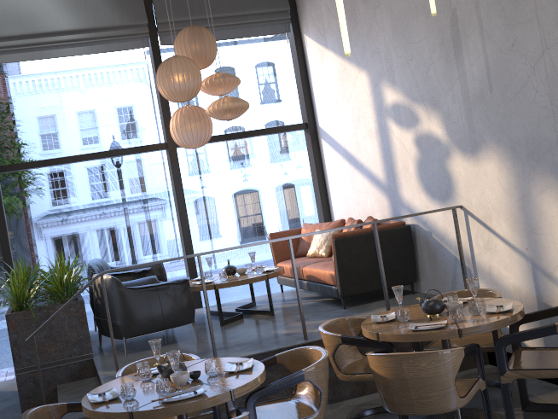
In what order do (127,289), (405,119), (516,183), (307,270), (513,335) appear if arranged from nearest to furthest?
(513,335), (516,183), (127,289), (405,119), (307,270)

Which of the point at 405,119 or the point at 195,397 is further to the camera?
the point at 405,119

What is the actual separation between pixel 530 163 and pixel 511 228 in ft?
1.99

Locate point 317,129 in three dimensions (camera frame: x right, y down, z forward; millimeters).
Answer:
(490, -1014, 9575)

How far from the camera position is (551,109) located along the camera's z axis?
5310 millimetres

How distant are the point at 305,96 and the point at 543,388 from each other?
502 centimetres

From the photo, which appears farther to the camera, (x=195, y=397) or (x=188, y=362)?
(x=188, y=362)

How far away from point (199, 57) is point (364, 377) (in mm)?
4164

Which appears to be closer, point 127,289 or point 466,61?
point 466,61

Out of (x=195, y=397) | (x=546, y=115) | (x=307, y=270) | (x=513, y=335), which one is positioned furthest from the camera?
(x=307, y=270)

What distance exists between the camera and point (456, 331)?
4712 mm

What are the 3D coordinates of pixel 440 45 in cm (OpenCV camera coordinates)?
(139, -141, 652)

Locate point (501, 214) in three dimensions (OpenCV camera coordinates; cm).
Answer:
(177, 4, 610)

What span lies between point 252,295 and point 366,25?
3.19 meters

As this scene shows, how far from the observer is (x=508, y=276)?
6.14m

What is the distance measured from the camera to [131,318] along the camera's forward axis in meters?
6.71

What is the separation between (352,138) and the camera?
859 centimetres

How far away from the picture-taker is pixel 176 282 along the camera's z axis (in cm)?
689

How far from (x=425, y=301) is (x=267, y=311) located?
8.92 ft

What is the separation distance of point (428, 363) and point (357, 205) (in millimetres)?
4625

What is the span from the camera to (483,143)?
617 centimetres

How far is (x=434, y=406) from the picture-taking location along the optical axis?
4.32 metres

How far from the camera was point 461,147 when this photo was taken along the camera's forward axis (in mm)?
6487
